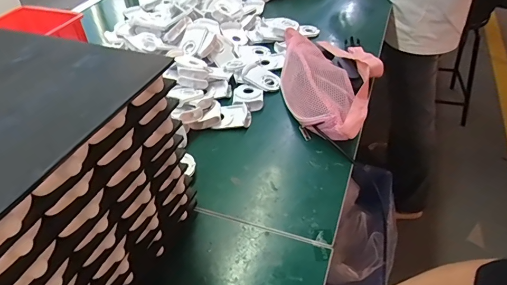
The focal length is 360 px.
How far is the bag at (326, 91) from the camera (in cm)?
70.1
